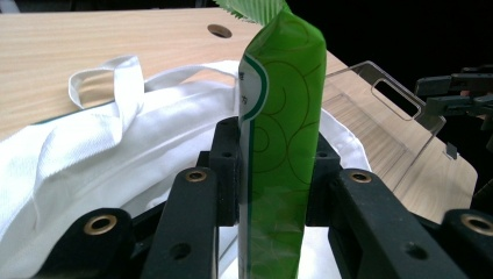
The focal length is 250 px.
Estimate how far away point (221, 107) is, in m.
0.23
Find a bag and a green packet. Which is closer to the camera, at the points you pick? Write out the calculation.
Bag: at (100, 174), depth ≈ 16.9 cm
Green packet: at (285, 56), depth ≈ 6.8 cm
Compare the depths: 6.8 < 16.9
Answer: green packet
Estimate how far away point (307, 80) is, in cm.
7.0
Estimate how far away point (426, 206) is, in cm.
37.0
